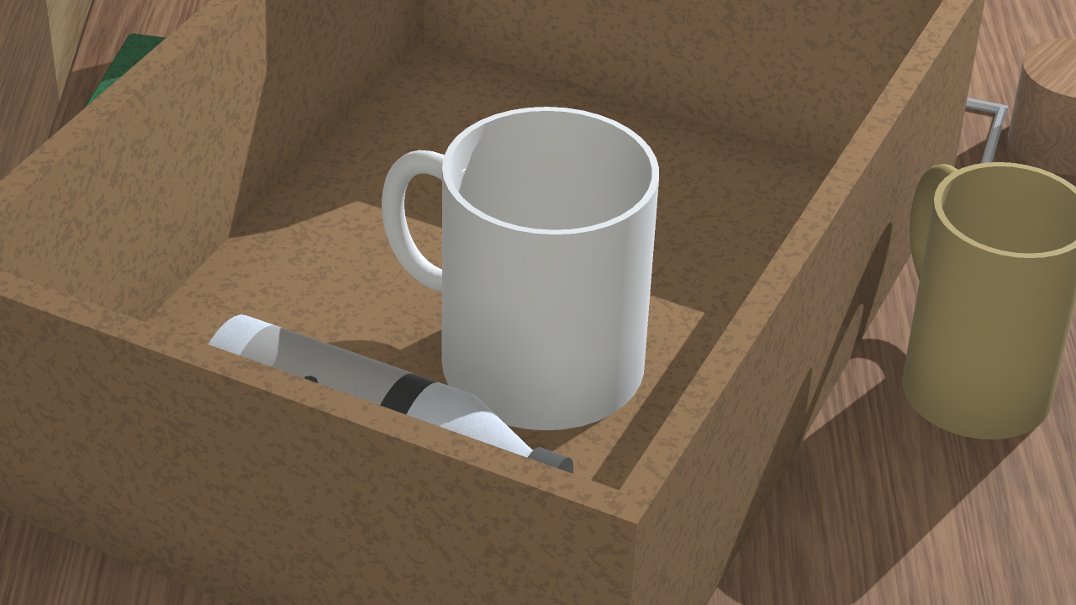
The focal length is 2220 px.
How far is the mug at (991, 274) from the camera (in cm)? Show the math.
Physical span ≈ 11.8 cm
Edges: (984, 439), (997, 163)
Span in the image = √((997 - 984)² + (439 - 163)²) = 276 px
Distance from the camera = focal length × physical span / span in the image = 2220 × 11.8 / 276 = 94.9 cm
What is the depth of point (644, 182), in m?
0.929
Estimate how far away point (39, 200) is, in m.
0.881
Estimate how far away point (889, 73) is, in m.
1.057
